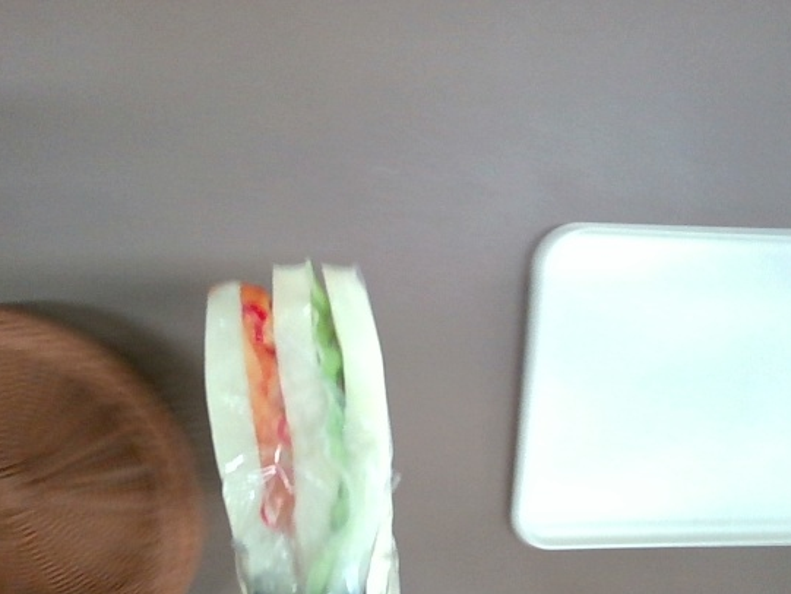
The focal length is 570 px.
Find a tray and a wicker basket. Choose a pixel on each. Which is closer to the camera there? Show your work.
Tray: pixel (698, 379), depth ~ 46.5 cm
Wicker basket: pixel (40, 499), depth ~ 42.1 cm
Compare the depths: 42.1 < 46.5
Closer: wicker basket
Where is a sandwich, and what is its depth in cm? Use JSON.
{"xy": [301, 452], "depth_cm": 12.6}
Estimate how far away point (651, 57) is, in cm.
41.2
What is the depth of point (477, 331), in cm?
44.2
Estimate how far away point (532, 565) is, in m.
0.488
